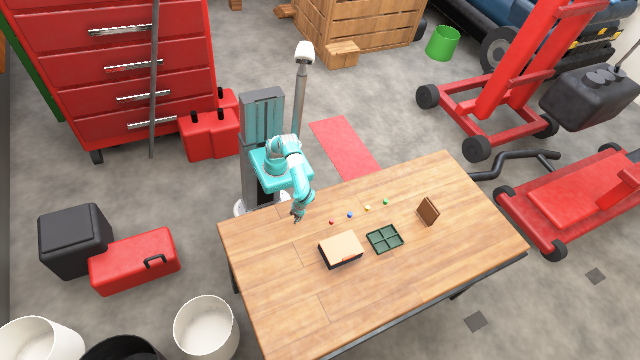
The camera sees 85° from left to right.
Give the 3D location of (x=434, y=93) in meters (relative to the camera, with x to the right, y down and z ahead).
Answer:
(1.197, -0.905, 3.666)

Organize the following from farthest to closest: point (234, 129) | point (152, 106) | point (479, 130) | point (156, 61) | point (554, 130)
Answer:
1. point (554, 130)
2. point (479, 130)
3. point (234, 129)
4. point (152, 106)
5. point (156, 61)

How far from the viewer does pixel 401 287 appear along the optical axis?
1660 mm

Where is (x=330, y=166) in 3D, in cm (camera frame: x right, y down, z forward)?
(9.5, -12.3, 318.2)

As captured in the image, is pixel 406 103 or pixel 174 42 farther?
pixel 406 103

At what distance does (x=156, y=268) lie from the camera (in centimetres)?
224.5

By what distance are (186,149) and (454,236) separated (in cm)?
211.7

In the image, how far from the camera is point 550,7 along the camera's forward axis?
8.595ft

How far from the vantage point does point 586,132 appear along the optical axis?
400.7 centimetres

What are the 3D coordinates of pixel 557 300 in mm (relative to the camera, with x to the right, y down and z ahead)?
(1817, 922, 2681)

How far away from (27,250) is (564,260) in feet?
13.283

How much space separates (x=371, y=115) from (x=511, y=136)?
54.51 inches

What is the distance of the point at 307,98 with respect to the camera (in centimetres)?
370.5

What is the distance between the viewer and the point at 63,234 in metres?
2.083

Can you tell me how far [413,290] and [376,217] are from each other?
0.415 meters

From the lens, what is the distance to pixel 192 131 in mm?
2737

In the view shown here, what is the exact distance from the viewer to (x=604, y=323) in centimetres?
262.0

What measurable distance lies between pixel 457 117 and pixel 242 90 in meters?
2.223

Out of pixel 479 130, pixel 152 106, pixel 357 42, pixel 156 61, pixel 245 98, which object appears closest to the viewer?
pixel 245 98

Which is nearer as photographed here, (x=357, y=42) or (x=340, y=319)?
(x=340, y=319)

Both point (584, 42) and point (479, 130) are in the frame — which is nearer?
point (479, 130)

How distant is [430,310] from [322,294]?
49.82 inches

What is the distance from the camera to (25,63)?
2.594m
